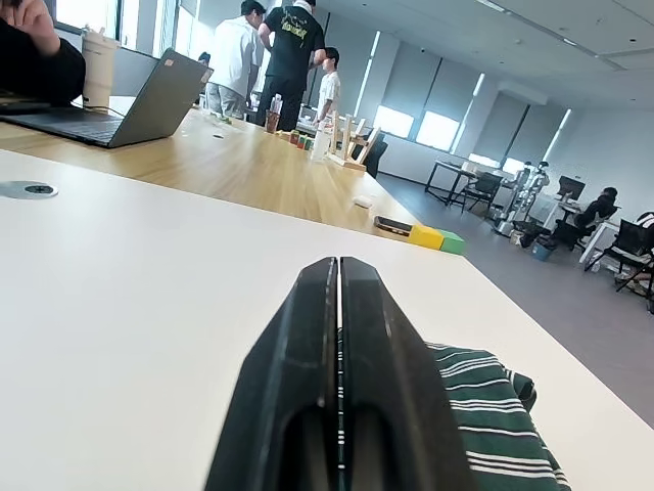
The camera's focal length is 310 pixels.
pixel of the shirt: [491, 408]
point-to-point distance pixel [185, 202]–pixel [517, 315]: 0.541 m
